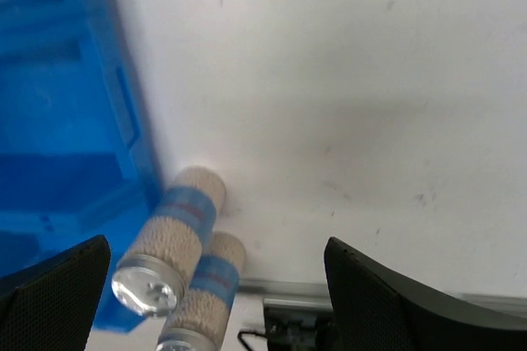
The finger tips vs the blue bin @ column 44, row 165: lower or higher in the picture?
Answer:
lower
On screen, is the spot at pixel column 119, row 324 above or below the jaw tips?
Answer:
below
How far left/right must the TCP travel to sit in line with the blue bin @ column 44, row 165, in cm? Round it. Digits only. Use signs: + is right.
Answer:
-20
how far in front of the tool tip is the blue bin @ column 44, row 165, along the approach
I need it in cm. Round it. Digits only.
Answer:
20
